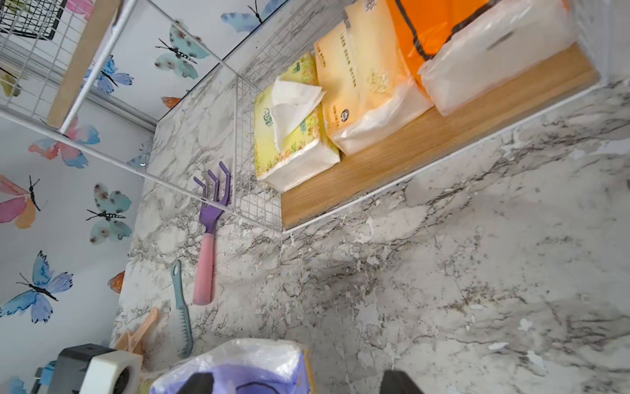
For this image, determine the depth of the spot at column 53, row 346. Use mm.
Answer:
Around 570 millimeters.
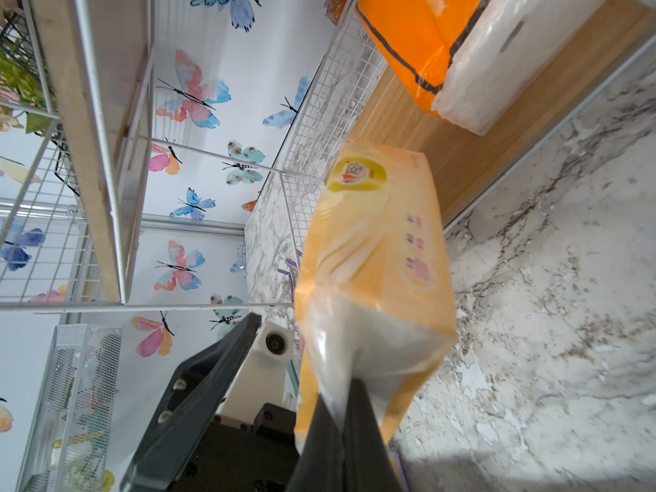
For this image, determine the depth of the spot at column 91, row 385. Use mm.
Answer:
Around 496 millimeters.
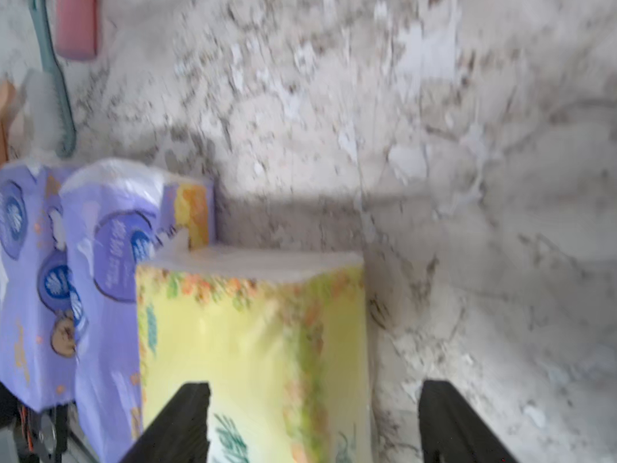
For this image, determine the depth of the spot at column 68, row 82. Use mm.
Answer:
Around 307 millimeters.
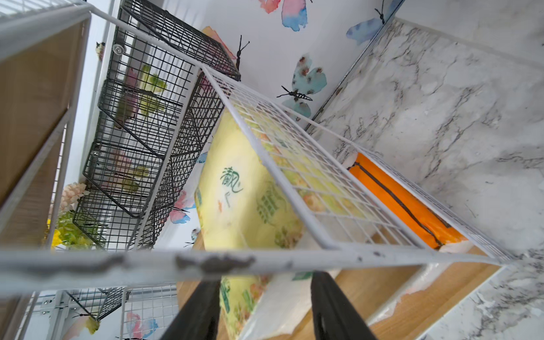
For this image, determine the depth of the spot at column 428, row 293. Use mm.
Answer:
Around 295 millimeters.
